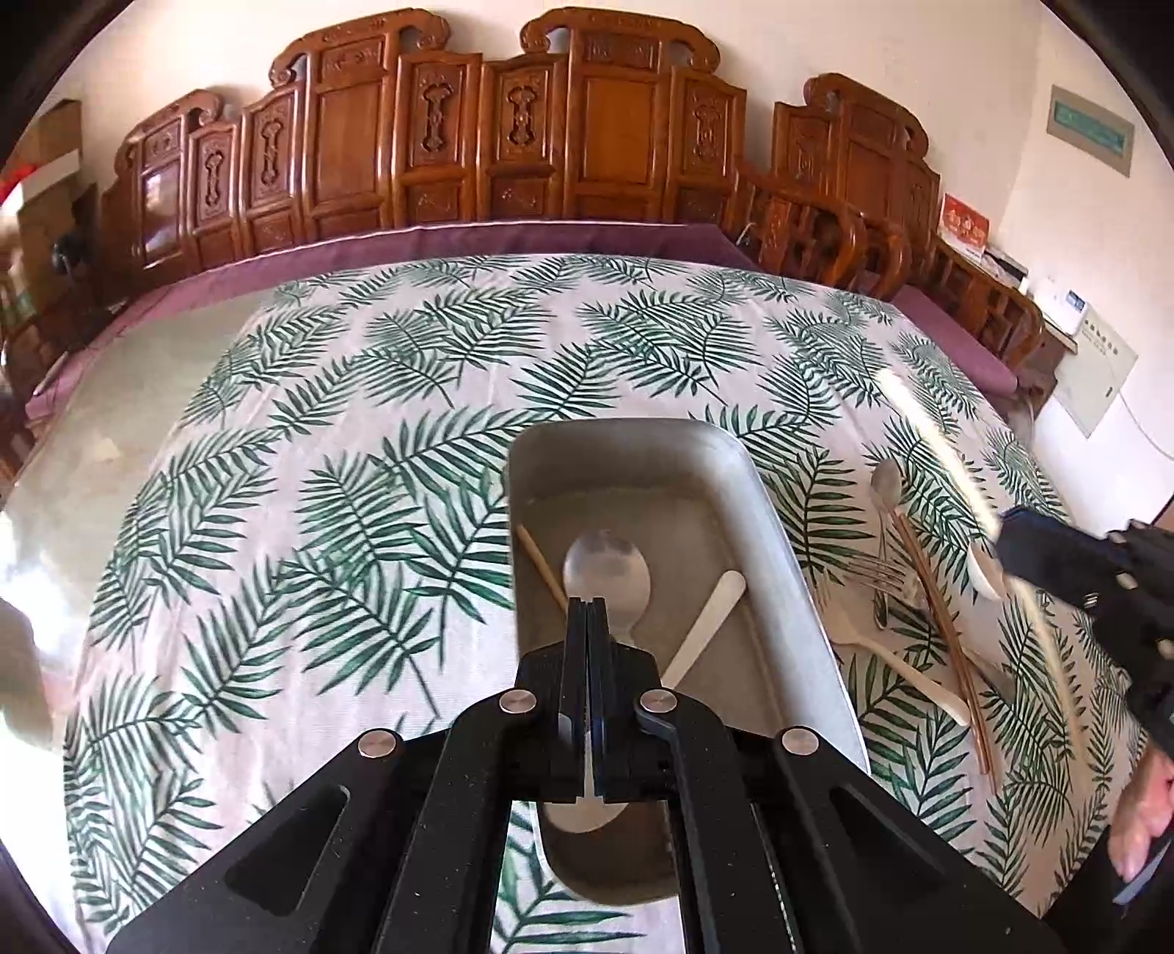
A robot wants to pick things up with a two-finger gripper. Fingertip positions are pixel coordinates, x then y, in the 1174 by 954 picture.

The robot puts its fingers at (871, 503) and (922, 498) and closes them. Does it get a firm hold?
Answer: No

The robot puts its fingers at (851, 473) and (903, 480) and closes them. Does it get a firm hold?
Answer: Yes

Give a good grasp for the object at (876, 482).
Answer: [[861, 474], [905, 495]]

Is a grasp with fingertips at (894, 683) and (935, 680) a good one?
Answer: No

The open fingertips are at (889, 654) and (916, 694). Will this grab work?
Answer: No

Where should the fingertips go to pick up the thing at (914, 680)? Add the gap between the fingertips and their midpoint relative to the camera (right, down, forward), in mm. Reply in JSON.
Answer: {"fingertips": [[896, 697], [908, 654]], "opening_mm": 31, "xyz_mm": [180, 100, 197]}

